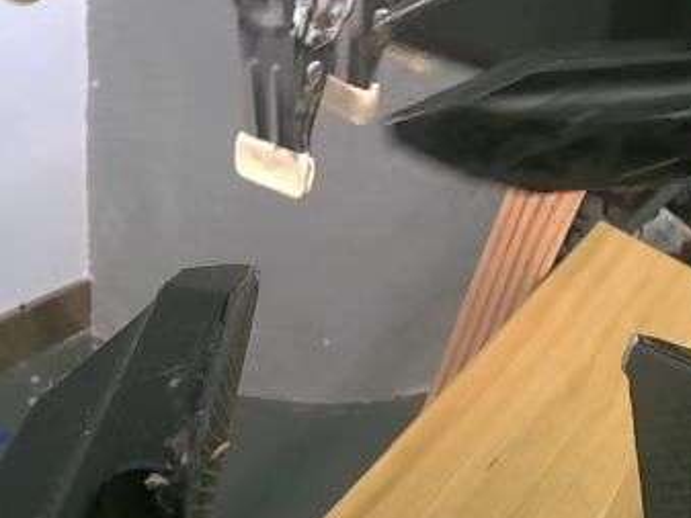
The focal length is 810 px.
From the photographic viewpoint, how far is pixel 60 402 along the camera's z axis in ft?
0.231

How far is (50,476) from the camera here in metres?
0.063

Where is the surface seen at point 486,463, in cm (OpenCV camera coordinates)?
(6.5, 9.4, 36.7)

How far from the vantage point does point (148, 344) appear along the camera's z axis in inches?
3.01

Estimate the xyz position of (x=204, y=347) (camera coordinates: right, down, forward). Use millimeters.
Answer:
(-13, 8, 76)

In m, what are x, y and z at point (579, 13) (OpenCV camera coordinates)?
(0.048, -0.050, 0.165)

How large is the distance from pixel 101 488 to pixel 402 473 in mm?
314

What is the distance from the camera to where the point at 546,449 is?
0.375 metres

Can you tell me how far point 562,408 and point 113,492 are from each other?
1.185ft

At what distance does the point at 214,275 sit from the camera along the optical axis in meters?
0.091

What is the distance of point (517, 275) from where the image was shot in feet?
1.904

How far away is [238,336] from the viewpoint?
8.5cm

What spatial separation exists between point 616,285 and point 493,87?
1.266 feet

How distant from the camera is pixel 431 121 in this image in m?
0.127

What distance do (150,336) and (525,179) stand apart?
7.6 centimetres

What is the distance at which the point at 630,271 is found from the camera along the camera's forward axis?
0.495 m
